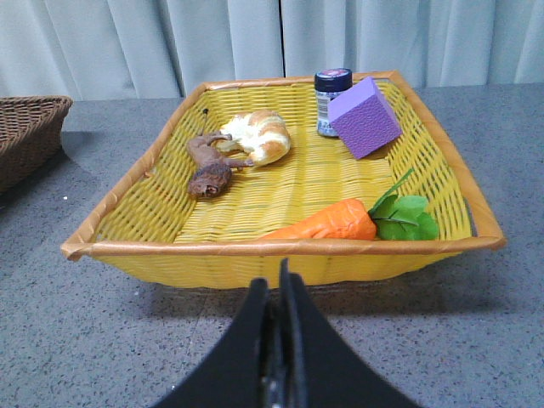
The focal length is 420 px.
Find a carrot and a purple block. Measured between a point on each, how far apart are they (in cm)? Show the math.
Carrot: at (327, 223), depth ≈ 32.4 cm
Purple block: at (364, 116), depth ≈ 46.0 cm
Offset across the image ≈ 12.3 cm
Depth offset = 46.0 - 32.4 = 13.6 cm
Distance = √(offset across the image² + depth offset²) = √(12.3² + 13.6²) = 18.3 cm
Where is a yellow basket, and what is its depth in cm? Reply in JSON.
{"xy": [255, 250], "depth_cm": 26.9}
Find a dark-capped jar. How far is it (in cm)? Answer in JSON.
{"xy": [330, 96], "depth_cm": 52.1}
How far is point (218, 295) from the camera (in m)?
0.34
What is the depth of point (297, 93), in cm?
58.7
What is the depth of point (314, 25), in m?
0.67
